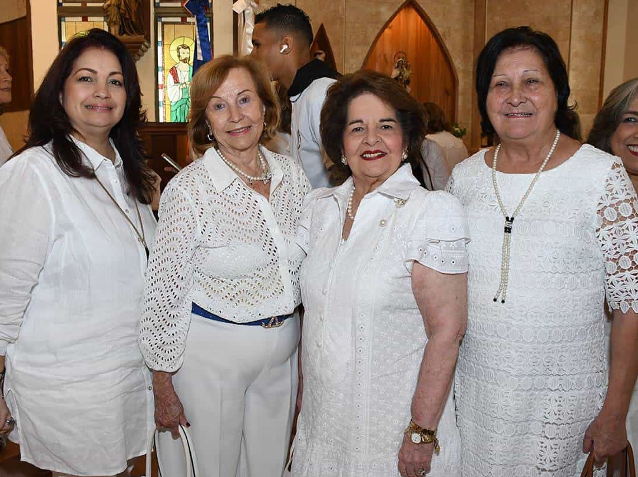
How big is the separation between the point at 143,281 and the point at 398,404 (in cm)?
90

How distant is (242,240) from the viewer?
202 cm

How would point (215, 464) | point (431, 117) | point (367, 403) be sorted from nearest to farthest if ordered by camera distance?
point (367, 403) < point (215, 464) < point (431, 117)

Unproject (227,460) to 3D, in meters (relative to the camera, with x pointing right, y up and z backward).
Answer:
(-0.32, -0.77, -2.17)

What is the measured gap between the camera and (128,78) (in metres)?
2.17

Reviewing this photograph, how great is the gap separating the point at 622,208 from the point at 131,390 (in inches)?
62.2

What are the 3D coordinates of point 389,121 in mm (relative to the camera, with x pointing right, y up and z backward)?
(211, 351, -1887)

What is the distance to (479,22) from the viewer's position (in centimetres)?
1067

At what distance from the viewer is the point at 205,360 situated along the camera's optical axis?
2058 mm

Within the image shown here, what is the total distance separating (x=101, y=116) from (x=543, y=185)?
1400 millimetres

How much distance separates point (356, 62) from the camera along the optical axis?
34.4 feet

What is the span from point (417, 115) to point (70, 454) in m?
1.49

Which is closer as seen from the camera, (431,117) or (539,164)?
(539,164)

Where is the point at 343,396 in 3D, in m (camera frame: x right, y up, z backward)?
(0.07, -0.46, -1.83)

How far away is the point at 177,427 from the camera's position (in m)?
2.06

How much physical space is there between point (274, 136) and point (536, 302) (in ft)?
3.65

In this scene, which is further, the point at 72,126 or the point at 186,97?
the point at 186,97

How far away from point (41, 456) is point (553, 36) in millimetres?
9681

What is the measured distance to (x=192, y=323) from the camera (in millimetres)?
2053

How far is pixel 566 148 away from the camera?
190cm

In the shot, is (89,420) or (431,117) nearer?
(89,420)

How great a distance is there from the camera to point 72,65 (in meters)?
2.03

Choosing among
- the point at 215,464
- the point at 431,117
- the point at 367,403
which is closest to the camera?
the point at 367,403
